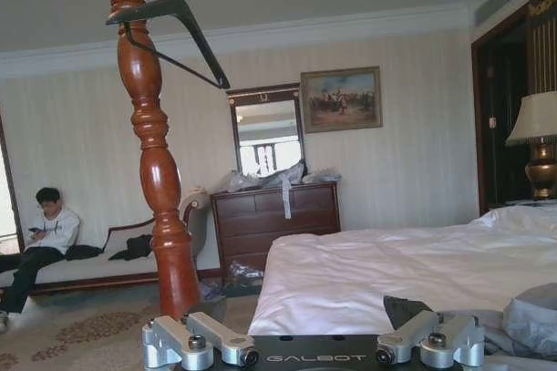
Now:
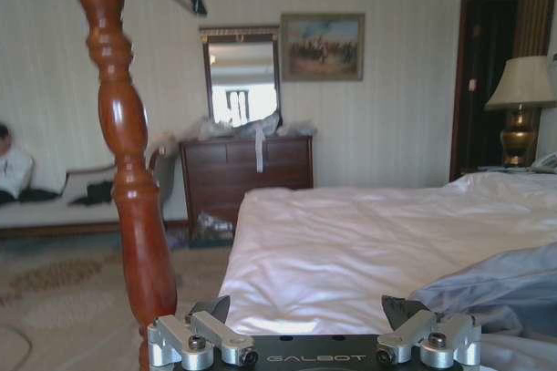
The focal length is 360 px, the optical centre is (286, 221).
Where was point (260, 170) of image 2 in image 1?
[288, 218]
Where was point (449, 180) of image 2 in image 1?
[478, 216]
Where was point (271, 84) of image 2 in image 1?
[295, 136]
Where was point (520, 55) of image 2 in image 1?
[535, 91]
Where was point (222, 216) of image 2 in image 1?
[253, 264]
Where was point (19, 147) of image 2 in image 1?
[68, 208]
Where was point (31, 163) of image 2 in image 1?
[78, 223]
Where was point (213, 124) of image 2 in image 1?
[242, 176]
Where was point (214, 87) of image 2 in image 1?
[242, 142]
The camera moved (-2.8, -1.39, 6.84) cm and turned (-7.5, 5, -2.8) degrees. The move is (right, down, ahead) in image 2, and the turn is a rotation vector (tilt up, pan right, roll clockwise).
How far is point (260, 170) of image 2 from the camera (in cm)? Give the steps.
Same point in image 1: (288, 218)
Lens distortion: small
Corrected for the turn = (288, 218) rotated by (7.5, -5, 2.8) degrees = (258, 170)
Shift in x = 258 - 260 = -2 px, too small to triangulate
Depth by eye ~ 320.6 cm
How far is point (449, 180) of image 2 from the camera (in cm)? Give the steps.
Same point in image 1: (478, 216)
Lens distortion: small
Corrected for the turn = (478, 216) rotated by (7.5, -5, 2.8) degrees = (442, 178)
Shift in x = 442 - 449 = -7 px, too small to triangulate
Depth by eye ~ 389.6 cm
